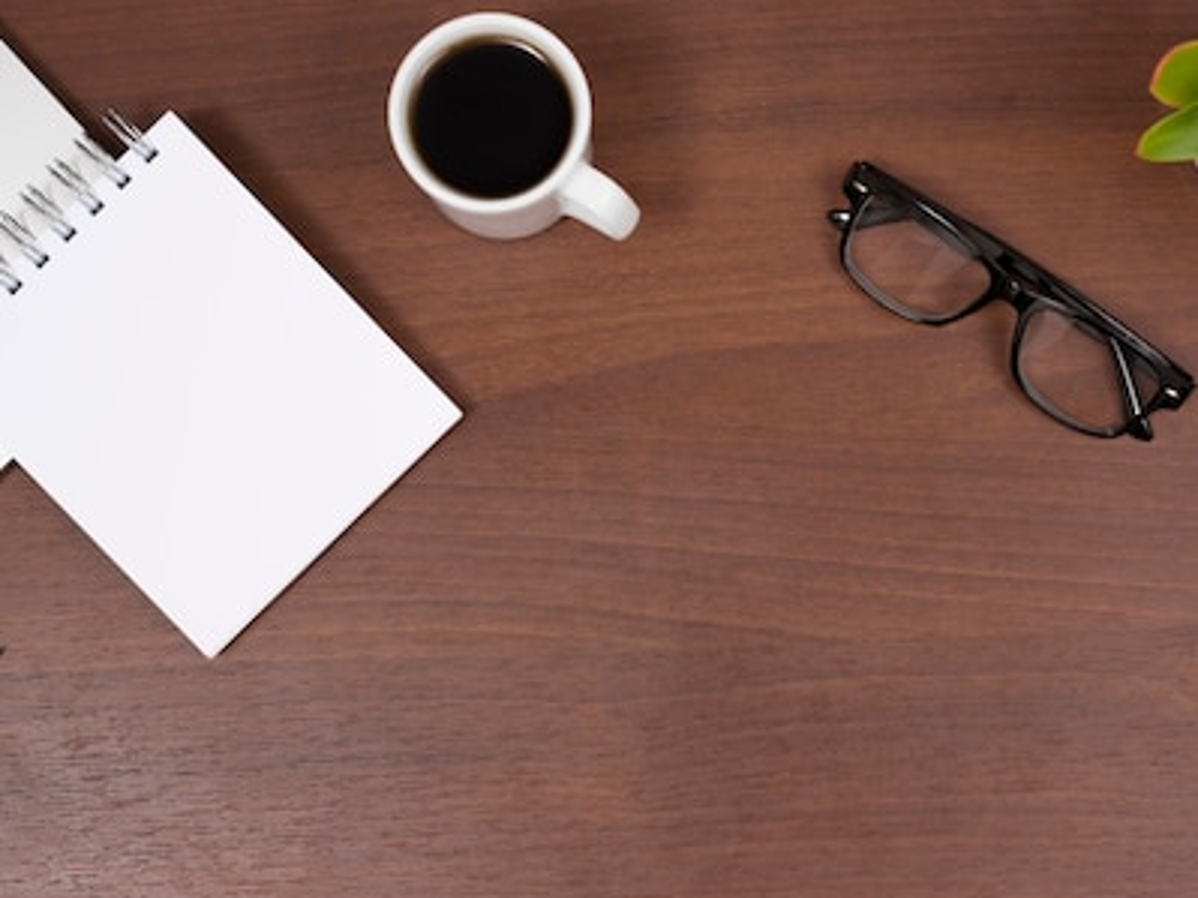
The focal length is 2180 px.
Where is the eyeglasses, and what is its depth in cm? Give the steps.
Position in the image: (989, 271)
Opposite edges: (845, 190), (1178, 406)
Size in pixels = sqrt((1178 - 845)^2 + (406 - 190)^2) = 397 px
Actual size: about 13.8 cm
Distance = focal length * actual size / size in pixels = 2180 * 13.8 / 397 = 75.8 cm
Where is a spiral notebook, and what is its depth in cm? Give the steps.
Position in the image: (181, 373)
Opposite edges: (13, 193), (337, 536)
Size in pixels = sqrt((337 - 13)^2 + (536 - 193)^2) = 472 px
Actual size: about 16.0 cm
Distance = focal length * actual size / size in pixels = 2180 * 16.0 / 472 = 73.9 cm
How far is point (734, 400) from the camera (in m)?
0.754
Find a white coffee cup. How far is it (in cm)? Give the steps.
Position in the image: (535, 166)
Opposite edges: (415, 46), (614, 238)
Size in pixels = sqrt((614 - 415)^2 + (238 - 46)^2) = 277 px
Actual size: about 9.1 cm
Distance = focal length * actual size / size in pixels = 2180 * 9.1 / 277 = 71.6 cm
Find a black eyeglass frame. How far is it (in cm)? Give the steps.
Position in the image: (1022, 298)
Opposite edges: (842, 187), (1178, 406)
Size in pixels = sqrt((1178 - 842)^2 + (406 - 187)^2) = 401 px
Actual size: about 13.7 cm
Distance = focal length * actual size / size in pixels = 2180 * 13.7 / 401 = 74.5 cm
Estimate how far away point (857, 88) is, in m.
0.756
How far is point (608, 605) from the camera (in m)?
0.753
